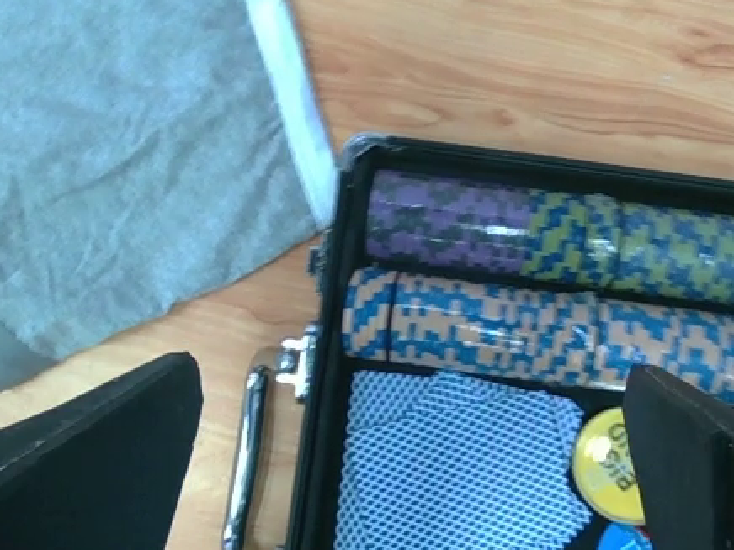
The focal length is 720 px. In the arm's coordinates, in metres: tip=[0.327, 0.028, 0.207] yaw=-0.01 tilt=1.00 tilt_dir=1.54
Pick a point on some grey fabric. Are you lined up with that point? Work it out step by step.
Grey fabric: at (79, 148)
Where the gripper would land, going straight down: (418, 375)
Error right in the picture: about -0.152 m
Error up in the picture: about 0.102 m
Picture right, in the arm's axes = (cos(yaw), sin(yaw)) = (cos(-0.01), sin(-0.01)) = (1.000, -0.010)
Picture up, in the arm's axes = (-sin(yaw), cos(yaw)) = (0.010, 1.000)
Move = error right * picture right + error up * picture up = -0.152 * (1.000, -0.010) + 0.102 * (0.010, 1.000) = (-0.151, 0.104) m
Goal = tip + move = (0.327, 0.028) + (-0.151, 0.104) = (0.176, 0.132) m
Length of the move = sqrt((-0.151)^2 + 0.104^2) = 0.183 m
Lined up (within 0.02 m)? 0.183 >= 0.02, so no
